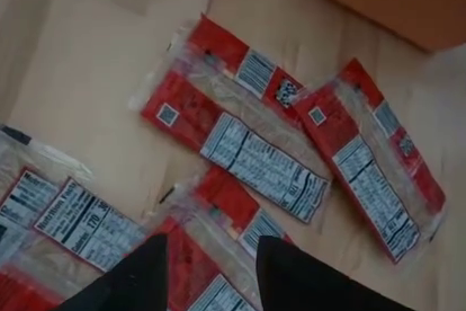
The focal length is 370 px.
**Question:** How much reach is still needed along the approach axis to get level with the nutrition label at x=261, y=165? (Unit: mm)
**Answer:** The nutrition label at x=261, y=165 is 174 millimeters ahead.

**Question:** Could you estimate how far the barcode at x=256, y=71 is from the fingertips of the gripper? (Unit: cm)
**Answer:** About 22.0 centimeters.

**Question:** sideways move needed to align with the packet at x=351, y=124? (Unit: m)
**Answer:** About 0.130 meters right.

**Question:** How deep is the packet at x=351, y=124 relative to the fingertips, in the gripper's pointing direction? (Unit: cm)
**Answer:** Close to 21.2 centimeters.

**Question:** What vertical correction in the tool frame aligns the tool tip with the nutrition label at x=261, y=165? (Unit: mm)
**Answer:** It's 23 millimeters down in the gripper's frame.

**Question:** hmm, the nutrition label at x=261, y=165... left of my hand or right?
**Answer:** Right!

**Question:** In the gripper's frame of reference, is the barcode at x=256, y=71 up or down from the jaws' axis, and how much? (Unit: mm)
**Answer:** Go 45 millimeters up.

